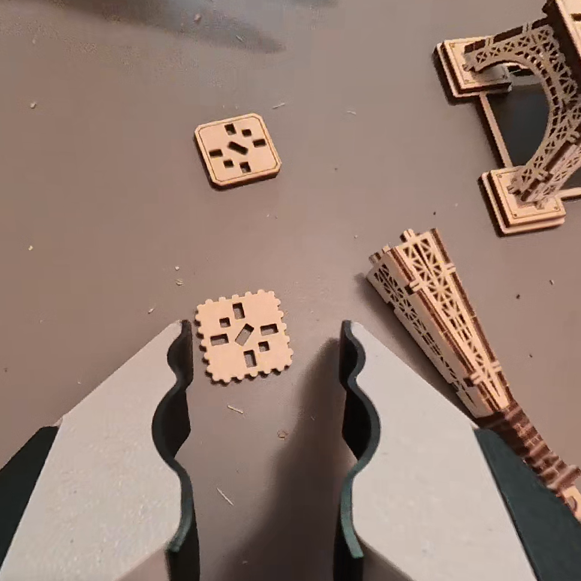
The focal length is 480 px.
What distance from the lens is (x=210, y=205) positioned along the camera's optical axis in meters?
0.17

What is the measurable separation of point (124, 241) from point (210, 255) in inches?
1.14

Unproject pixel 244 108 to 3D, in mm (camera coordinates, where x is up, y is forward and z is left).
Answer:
(65, 192, 18)

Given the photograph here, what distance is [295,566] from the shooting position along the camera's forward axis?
0.13m

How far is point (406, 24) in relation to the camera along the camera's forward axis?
0.724ft

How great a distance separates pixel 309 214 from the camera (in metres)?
0.18

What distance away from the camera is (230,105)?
0.629ft

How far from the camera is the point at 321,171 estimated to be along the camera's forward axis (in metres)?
0.19

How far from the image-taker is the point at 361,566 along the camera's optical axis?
6.6cm

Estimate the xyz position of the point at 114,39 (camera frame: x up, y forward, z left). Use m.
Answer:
(0.092, 0.196, 0.067)

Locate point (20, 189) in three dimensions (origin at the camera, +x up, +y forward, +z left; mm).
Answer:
(33, 165, 92)

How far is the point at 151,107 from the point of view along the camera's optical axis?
186 mm

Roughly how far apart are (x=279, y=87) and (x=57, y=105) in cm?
8.1

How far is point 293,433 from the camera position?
0.15 m
